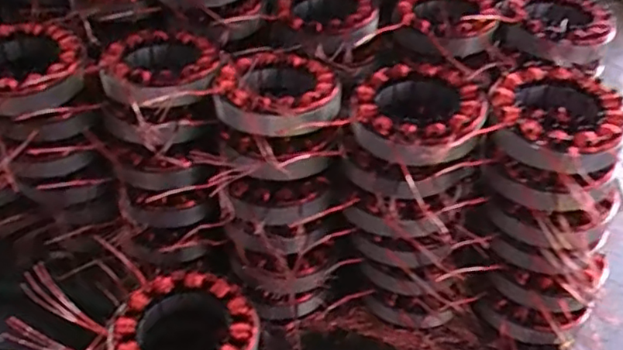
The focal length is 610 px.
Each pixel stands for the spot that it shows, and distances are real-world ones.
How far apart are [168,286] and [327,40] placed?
220 mm

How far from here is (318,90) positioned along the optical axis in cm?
40.5

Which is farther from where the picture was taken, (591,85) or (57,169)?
(57,169)

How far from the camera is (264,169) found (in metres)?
0.40

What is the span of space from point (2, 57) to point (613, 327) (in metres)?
0.52

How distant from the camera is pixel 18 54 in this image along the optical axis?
0.46 metres

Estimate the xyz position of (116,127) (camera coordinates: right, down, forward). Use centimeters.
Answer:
(-14.3, -3.5, 44.8)

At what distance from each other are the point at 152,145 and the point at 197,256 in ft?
0.40

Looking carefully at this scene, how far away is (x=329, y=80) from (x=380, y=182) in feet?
0.28

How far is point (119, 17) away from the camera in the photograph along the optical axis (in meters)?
0.52

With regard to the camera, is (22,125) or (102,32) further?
(102,32)

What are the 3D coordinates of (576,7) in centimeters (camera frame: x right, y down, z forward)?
(22.8, -14.4, 51.9)

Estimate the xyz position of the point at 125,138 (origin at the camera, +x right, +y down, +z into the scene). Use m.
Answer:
(-0.136, -0.026, 0.445)

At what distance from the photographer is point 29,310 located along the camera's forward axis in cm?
47.9

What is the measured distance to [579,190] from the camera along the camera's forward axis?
1.178 feet

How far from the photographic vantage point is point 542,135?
14.63 inches

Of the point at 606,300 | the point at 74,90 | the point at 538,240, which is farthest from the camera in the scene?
the point at 606,300

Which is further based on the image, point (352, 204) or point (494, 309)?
point (494, 309)

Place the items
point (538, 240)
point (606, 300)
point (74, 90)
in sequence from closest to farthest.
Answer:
point (538, 240) < point (74, 90) < point (606, 300)

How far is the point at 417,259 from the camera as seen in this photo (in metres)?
0.43

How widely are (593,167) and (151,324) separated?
30.0 centimetres

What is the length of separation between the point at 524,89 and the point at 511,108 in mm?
37

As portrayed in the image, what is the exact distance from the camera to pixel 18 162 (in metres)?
0.43
